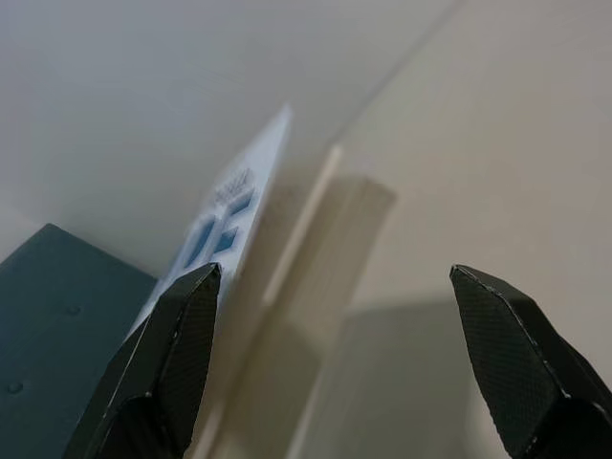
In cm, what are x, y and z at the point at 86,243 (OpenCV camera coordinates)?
(-62.0, 4.7, 109.6)

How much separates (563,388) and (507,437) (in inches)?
0.83

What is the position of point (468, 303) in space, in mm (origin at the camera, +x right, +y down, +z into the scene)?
(42, 20, 103)

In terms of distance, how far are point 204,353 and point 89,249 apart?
1.16 meters

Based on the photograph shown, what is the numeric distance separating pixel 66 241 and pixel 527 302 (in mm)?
1209

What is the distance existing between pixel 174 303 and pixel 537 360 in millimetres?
71

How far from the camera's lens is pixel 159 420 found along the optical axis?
67 mm

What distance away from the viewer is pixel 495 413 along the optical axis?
0.09 metres

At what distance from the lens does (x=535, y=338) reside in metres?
0.07

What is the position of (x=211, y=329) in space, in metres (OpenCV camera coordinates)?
(-0.023, 0.025, 0.096)

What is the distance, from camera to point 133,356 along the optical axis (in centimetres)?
7.0

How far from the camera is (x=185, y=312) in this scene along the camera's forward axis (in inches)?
3.13

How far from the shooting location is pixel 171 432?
7.0 centimetres

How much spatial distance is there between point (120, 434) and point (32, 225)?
1203 millimetres

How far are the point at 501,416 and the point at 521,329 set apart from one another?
0.79 inches

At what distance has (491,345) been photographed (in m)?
0.09

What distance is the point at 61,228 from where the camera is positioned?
3.399 feet

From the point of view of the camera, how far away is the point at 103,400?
2.52 inches
